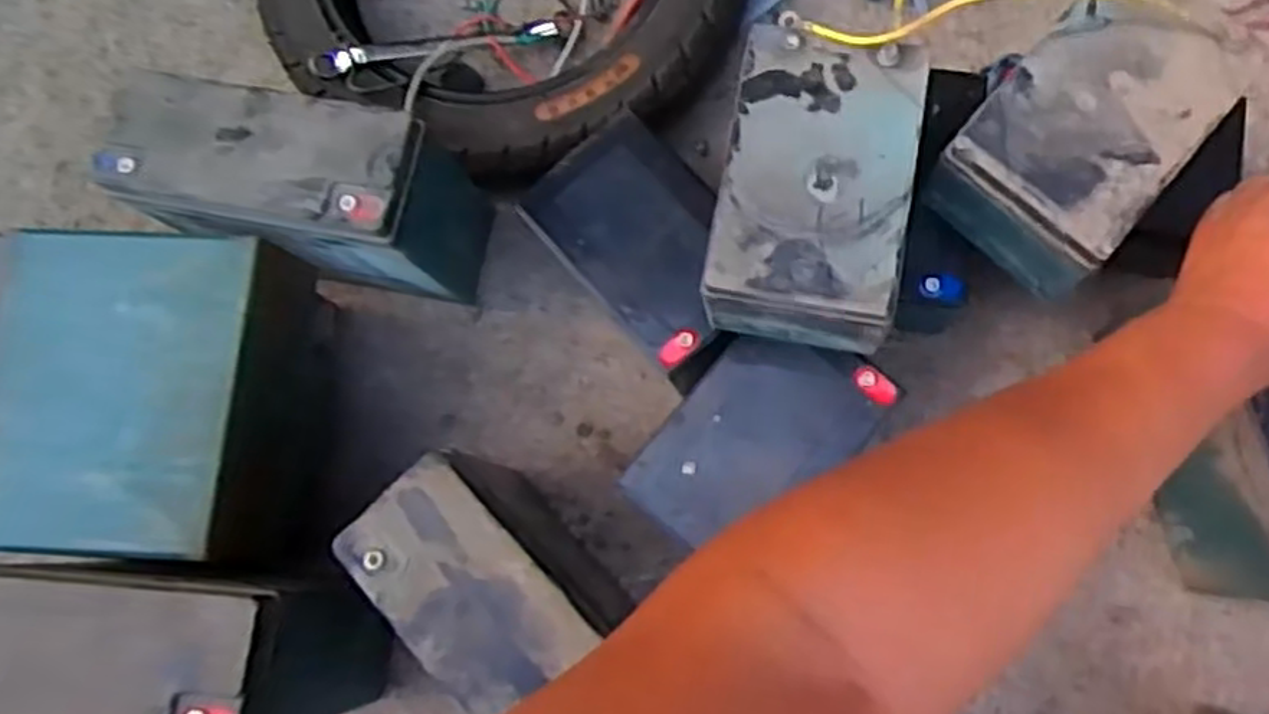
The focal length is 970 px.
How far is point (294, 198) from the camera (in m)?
0.574
